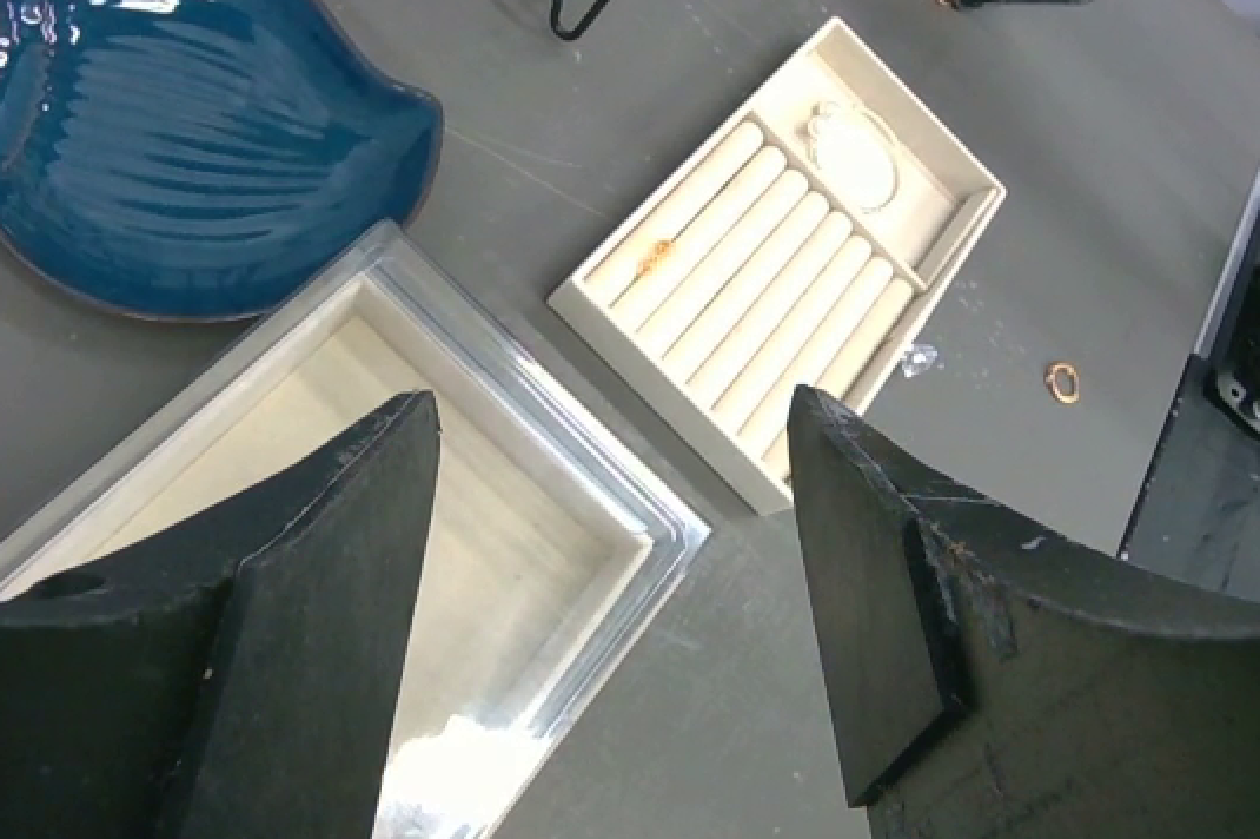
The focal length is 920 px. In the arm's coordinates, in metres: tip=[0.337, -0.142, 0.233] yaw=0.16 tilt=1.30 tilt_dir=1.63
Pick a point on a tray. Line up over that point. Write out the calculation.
Tray: at (561, 543)
Spot straight below the gripper: (410, 572)
Offset right in the image ≈ 0.046 m
Offset up in the image ≈ 0.008 m
Image right, in the arm's axes = (cos(yaw), sin(yaw)) = (cos(0.16), sin(0.16)) = (0.987, 0.159)
Image up, in the arm's axes = (-sin(yaw), cos(yaw)) = (-0.159, 0.987)
Move = offset right × image right + offset up × image up = 0.046 × (0.987, 0.159) + 0.008 × (-0.159, 0.987) = (0.044, 0.015) m
Target = tip + move = (0.337, -0.142) + (0.044, 0.015) = (0.381, -0.127) m
Length of the move = √(0.044² + 0.015²) = 0.046 m
Lined up before the move (within 0.02 m)? 0.046 ≥ 0.02, so no
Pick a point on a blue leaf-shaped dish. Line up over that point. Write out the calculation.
Blue leaf-shaped dish: at (144, 100)
Spot straight below the gripper: (410, 572)
Offset right in the image ≈ -0.118 m
Offset up in the image ≈ 0.164 m
Image right, in the arm's axes = (cos(yaw), sin(yaw)) = (cos(0.16), sin(0.16)) = (0.987, 0.159)
Image up, in the arm's axes = (-sin(yaw), cos(yaw)) = (-0.159, 0.987)
Move = offset right × image right + offset up × image up = -0.118 × (0.987, 0.159) + 0.164 × (-0.159, 0.987) = (-0.143, 0.143) m
Target = tip + move = (0.337, -0.142) + (-0.143, 0.143) = (0.194, 0.001) m
Length of the move = √((-0.143)² + 0.143²) = 0.202 m
Lined up before the move (within 0.02 m)? 0.202 ≥ 0.02, so no
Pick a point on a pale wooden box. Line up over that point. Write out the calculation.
Pale wooden box: at (924, 234)
Spot straight below the gripper: (410, 572)
Offset right in the image ≈ 0.255 m
Offset up in the image ≈ 0.185 m
Image right, in the arm's axes = (cos(yaw), sin(yaw)) = (cos(0.16), sin(0.16)) = (0.987, 0.159)
Image up, in the arm's axes = (-sin(yaw), cos(yaw)) = (-0.159, 0.987)
Move = offset right × image right + offset up × image up = 0.255 × (0.987, 0.159) + 0.185 × (-0.159, 0.987) = (0.222, 0.223) m
Target = tip + move = (0.337, -0.142) + (0.222, 0.223) = (0.559, 0.081) m
Length of the move = √(0.222² + 0.223²) = 0.315 m
Lined up before the move (within 0.02 m)? 0.315 ≥ 0.02, so no
